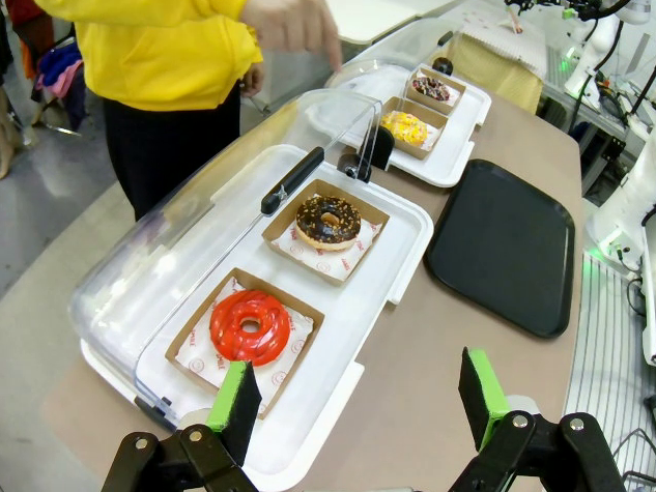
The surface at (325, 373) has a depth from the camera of four hundred eighteen millimetres.
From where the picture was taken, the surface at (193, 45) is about five hundred eighty-eight millimetres away.
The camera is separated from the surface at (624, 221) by seven hundred sixty-four millimetres.
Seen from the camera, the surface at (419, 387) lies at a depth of four hundred twenty-seven millimetres.
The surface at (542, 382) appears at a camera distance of four hundred forty-seven millimetres.
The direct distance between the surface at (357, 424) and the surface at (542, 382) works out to two hundred seventy-seven millimetres.
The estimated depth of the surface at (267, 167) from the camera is three hundred fifty-three millimetres.
